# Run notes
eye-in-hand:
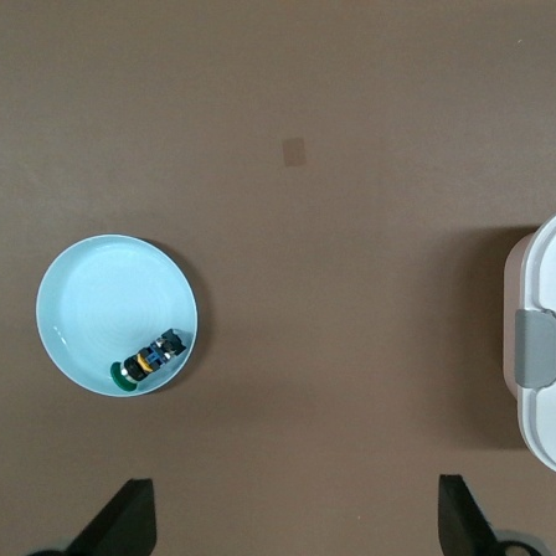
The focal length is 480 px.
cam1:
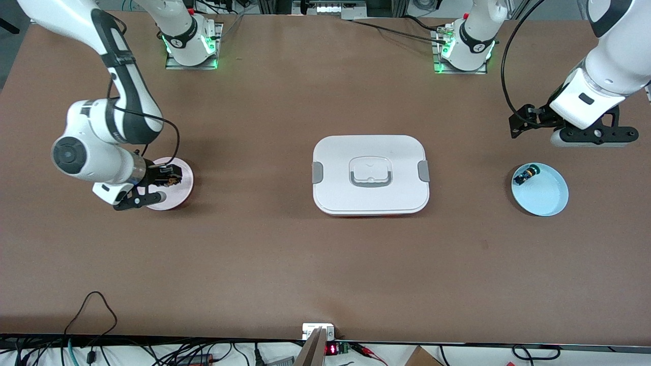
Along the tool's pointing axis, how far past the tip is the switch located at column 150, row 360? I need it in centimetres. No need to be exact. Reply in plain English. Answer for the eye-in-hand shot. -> Moving straight along its axis, the tool tip reaches the level of the switch located at column 150, row 360 after 36 centimeters.
